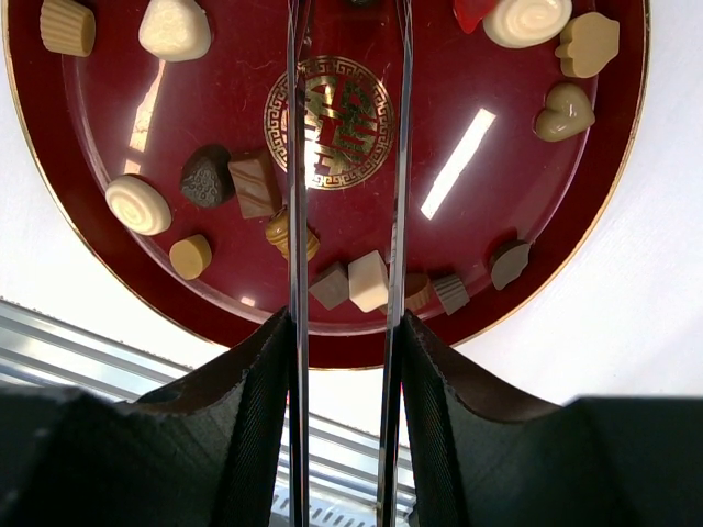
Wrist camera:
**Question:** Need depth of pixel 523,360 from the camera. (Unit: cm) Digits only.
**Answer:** 31.0

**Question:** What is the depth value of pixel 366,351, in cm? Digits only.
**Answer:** 28.5

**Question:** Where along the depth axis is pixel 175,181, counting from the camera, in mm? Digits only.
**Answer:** 246

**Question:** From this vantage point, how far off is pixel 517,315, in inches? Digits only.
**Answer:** 11.5

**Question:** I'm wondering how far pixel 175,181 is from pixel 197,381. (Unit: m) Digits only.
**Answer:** 0.193

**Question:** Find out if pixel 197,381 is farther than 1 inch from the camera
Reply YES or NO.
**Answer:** YES.

